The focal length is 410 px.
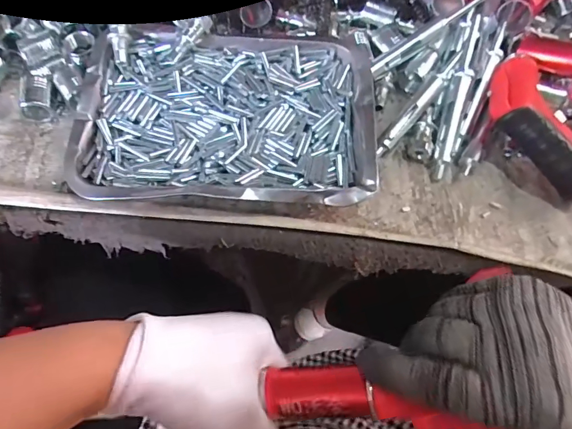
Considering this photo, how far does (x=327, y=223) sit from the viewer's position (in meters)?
0.347

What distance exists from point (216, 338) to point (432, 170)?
0.255 meters

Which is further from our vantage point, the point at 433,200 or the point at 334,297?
the point at 334,297

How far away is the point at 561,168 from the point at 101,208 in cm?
38.7

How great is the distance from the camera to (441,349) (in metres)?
0.210

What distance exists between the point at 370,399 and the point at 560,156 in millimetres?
272

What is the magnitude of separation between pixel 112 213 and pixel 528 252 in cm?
35.3

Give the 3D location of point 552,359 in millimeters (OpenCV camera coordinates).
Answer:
(113, 62, 185)

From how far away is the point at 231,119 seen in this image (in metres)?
0.364

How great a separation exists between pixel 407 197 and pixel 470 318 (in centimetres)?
17.2

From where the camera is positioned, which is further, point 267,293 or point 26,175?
point 267,293

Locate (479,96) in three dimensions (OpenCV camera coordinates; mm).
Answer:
(178, -109, 394)

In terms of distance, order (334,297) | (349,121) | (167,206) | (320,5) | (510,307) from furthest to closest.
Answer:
(334,297) > (320,5) > (349,121) > (167,206) > (510,307)

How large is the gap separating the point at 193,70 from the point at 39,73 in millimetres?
140

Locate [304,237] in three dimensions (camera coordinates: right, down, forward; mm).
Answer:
(15, 20, 346)

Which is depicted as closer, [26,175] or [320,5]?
[26,175]

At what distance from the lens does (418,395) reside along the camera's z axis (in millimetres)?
205

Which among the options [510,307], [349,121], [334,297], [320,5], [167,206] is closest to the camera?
[510,307]

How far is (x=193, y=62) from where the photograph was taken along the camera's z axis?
1.240ft

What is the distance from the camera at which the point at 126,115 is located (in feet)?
1.166

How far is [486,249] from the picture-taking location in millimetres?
358

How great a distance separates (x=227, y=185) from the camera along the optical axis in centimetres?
33.1

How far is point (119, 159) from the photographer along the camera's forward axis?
33.9 centimetres
